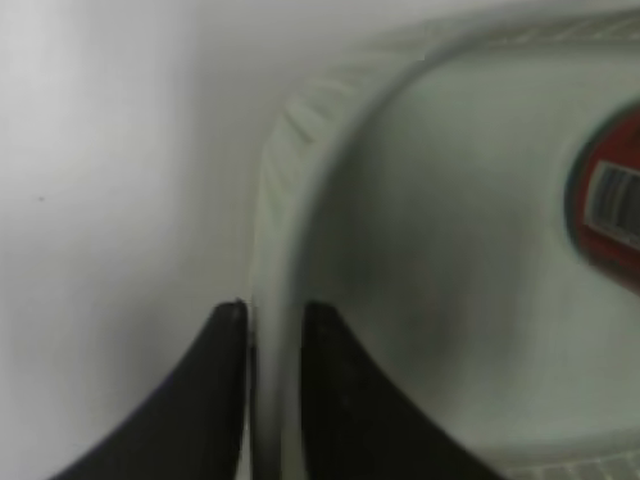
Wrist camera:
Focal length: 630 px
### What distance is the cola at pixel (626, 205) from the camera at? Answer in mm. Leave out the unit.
157

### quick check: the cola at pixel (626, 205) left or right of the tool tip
right

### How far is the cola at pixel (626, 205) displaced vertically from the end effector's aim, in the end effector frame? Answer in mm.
up by 13

